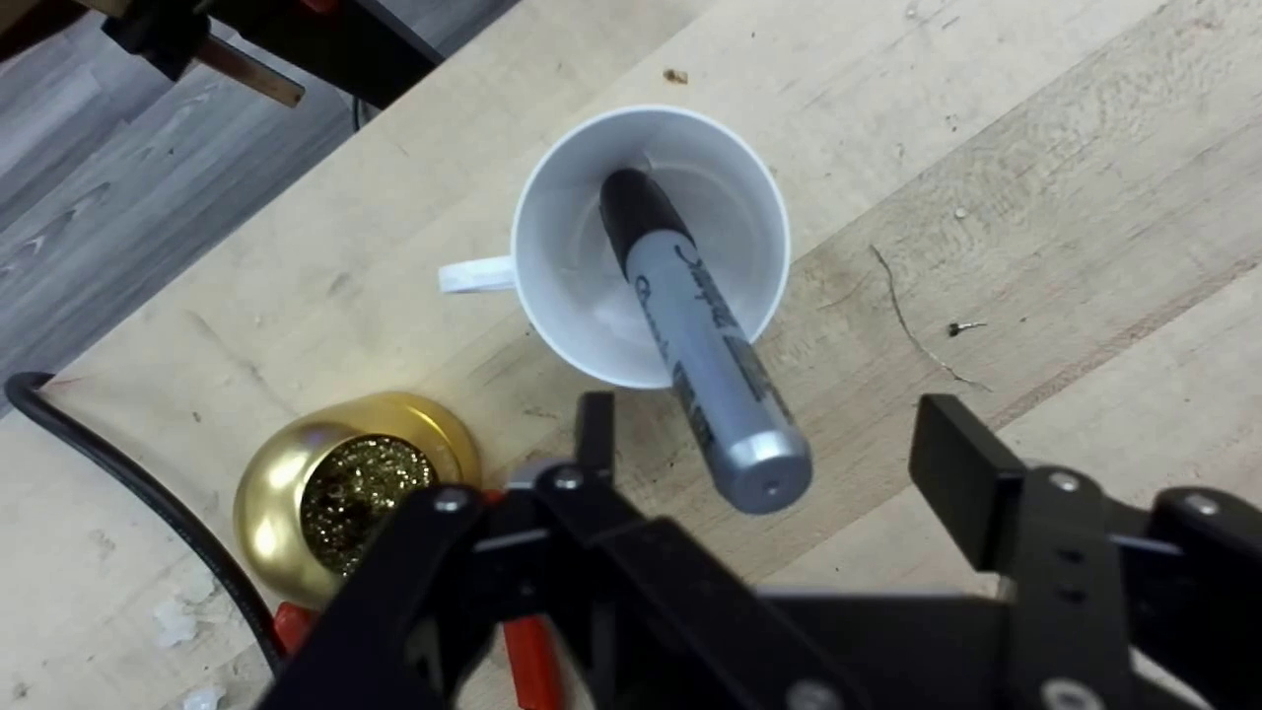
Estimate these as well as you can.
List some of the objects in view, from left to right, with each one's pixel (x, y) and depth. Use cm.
- white mug: [562, 267], 22.4 cm
- gray marker pen: [755, 455], 13.9 cm

